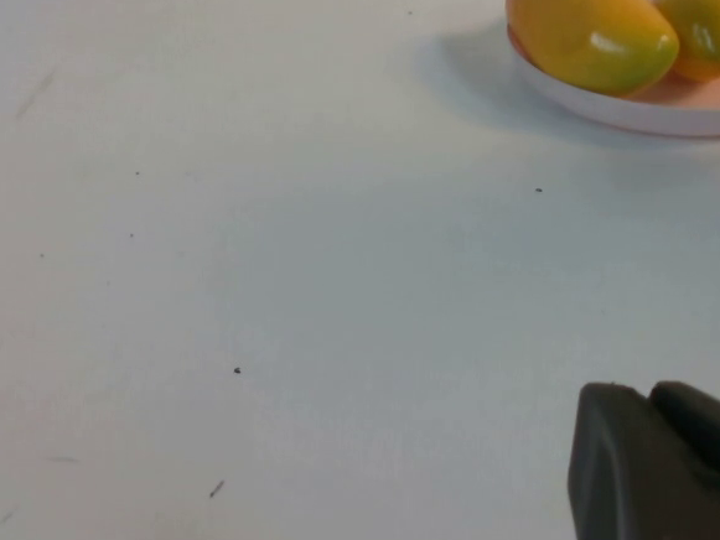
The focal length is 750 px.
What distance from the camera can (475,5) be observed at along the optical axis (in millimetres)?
441

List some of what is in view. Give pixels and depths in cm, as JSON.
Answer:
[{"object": "pink plate", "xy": [649, 109], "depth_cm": 33.0}]

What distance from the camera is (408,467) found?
21.6 centimetres

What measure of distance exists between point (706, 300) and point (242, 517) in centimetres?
16.7

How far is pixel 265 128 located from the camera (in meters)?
0.362

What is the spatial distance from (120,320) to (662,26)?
26.0 cm

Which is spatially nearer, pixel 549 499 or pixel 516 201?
pixel 549 499

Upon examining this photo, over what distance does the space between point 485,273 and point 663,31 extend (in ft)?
0.485

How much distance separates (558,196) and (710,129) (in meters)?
0.082

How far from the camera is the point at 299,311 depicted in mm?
267

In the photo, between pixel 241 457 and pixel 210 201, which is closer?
pixel 241 457

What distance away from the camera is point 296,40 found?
16.90 inches

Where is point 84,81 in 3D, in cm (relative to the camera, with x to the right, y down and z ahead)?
(-15.0, -10.3, 40.9)

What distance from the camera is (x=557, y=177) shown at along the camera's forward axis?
1.021 ft

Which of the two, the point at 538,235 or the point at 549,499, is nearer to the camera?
the point at 549,499

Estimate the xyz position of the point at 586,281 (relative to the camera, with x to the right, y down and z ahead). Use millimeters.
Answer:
(80, 4, 266)

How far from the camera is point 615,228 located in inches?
11.25

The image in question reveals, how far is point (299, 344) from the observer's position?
0.835ft
